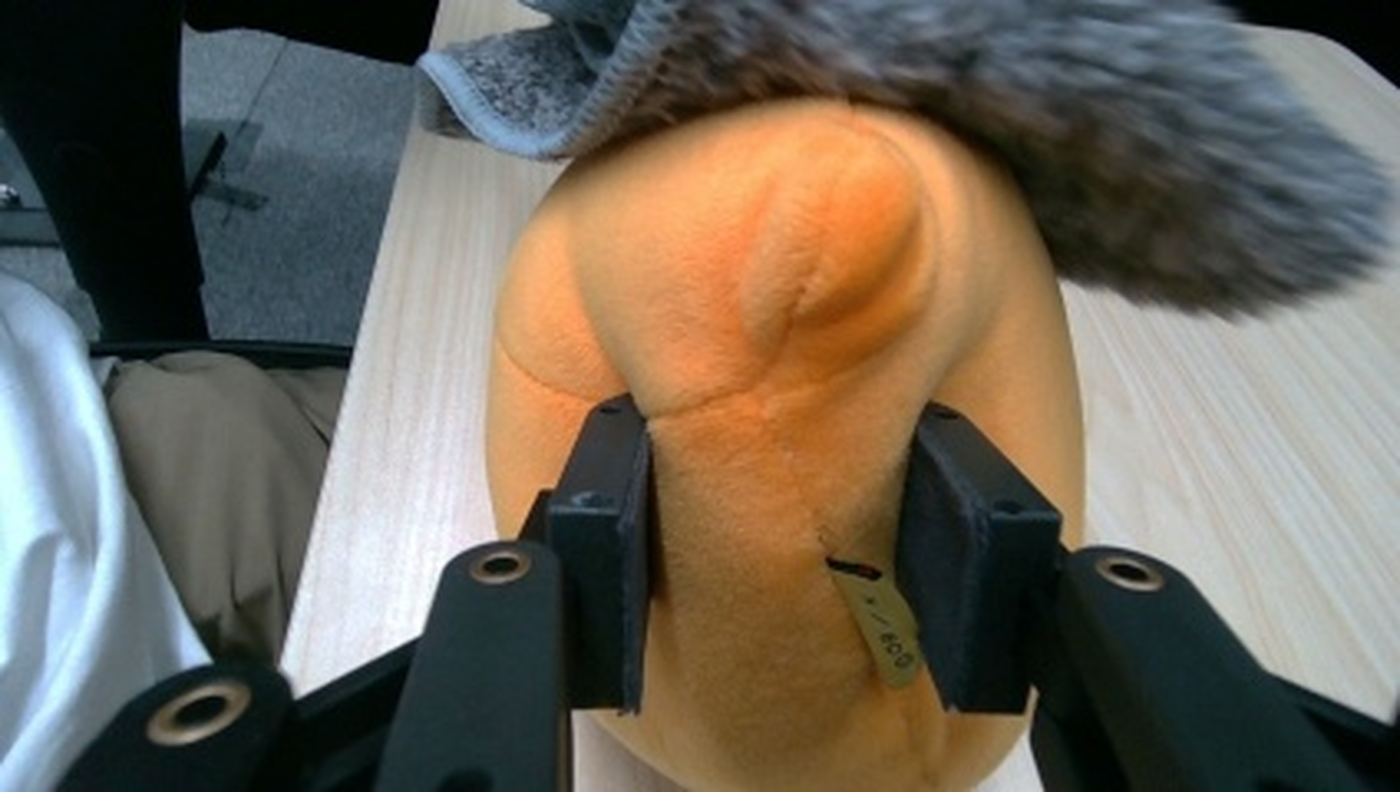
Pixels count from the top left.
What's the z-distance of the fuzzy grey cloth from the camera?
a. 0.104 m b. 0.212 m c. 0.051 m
a
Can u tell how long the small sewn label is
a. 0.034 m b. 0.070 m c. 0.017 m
c
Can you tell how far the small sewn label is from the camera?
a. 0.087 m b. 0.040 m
a
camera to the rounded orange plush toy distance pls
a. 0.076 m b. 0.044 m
a
